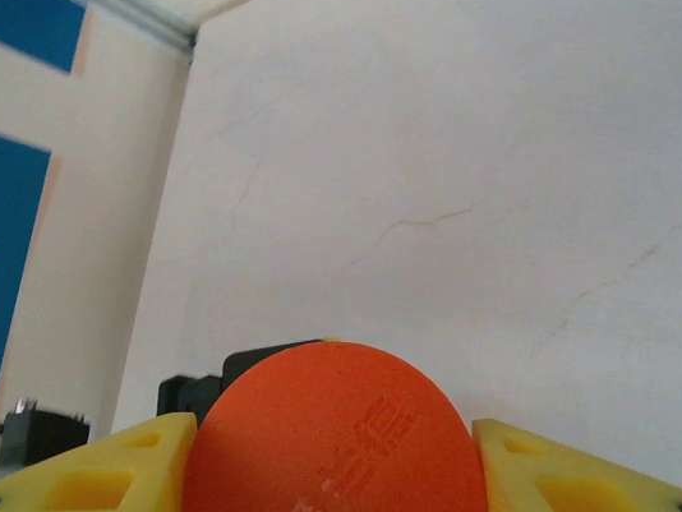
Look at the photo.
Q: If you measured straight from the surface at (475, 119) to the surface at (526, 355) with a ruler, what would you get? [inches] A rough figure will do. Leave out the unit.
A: 7
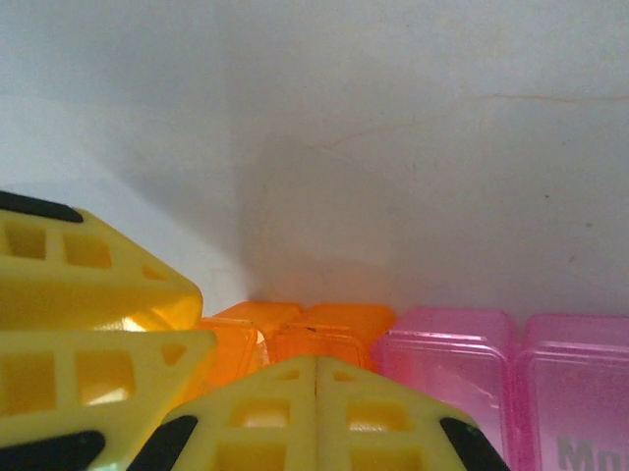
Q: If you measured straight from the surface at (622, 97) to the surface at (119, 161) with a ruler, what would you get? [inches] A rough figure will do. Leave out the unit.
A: 6
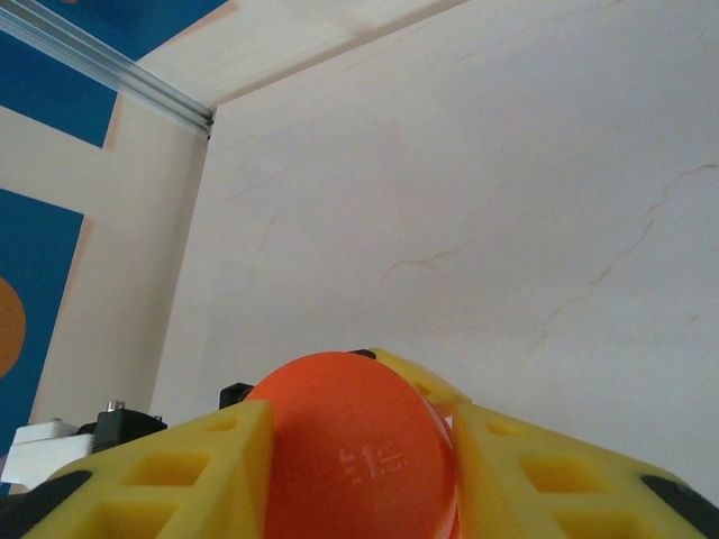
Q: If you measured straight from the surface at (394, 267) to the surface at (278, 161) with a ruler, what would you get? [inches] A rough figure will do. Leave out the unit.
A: 10
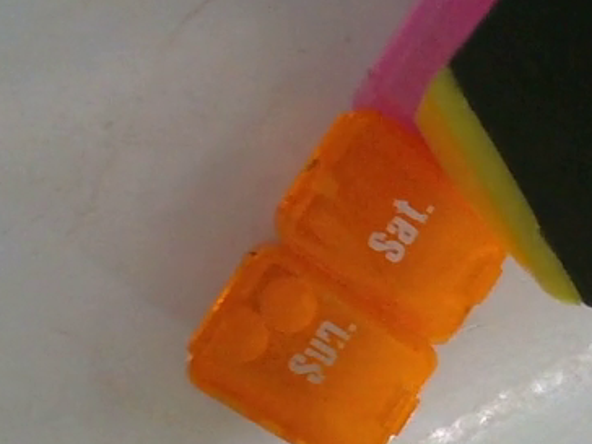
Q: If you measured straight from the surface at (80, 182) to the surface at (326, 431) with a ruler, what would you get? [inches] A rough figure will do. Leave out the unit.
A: 3
